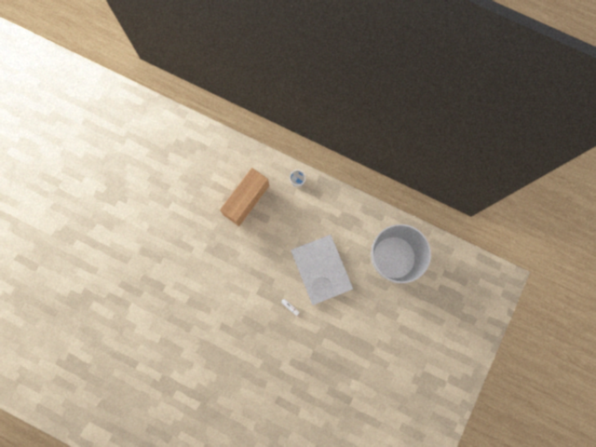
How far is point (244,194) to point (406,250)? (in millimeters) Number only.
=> 375
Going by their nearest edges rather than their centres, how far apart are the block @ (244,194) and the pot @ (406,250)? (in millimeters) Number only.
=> 258
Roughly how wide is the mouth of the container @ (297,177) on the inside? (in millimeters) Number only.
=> 33
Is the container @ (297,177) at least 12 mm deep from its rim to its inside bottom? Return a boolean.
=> true
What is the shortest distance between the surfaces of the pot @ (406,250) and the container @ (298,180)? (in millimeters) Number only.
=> 200
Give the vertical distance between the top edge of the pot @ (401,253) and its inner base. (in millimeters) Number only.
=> 81
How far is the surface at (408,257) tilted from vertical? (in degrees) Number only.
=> 90
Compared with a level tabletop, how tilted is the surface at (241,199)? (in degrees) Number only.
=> 0
